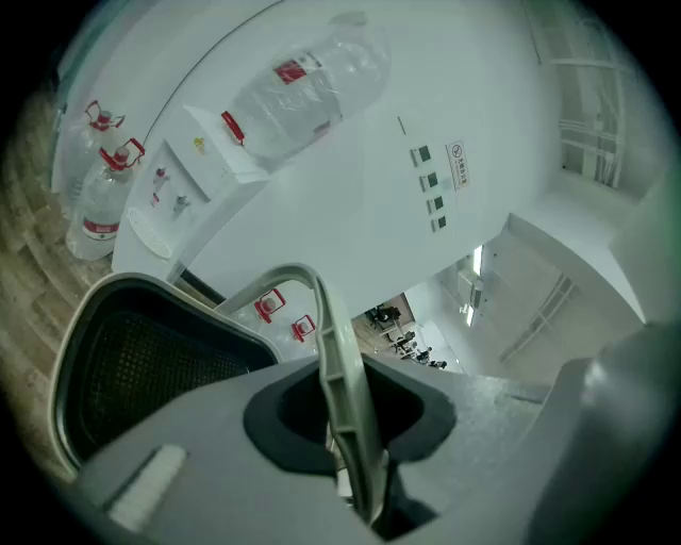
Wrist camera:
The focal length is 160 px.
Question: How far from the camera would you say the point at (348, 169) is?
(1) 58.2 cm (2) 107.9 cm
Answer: 1

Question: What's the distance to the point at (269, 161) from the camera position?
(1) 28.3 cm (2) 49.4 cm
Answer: 2

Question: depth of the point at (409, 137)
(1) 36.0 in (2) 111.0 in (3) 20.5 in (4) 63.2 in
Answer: 3

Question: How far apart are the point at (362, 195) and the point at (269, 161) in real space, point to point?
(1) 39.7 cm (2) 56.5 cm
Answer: 1

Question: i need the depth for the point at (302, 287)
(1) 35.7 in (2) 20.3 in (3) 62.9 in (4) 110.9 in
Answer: 1

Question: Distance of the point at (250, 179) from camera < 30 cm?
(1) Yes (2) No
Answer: 2

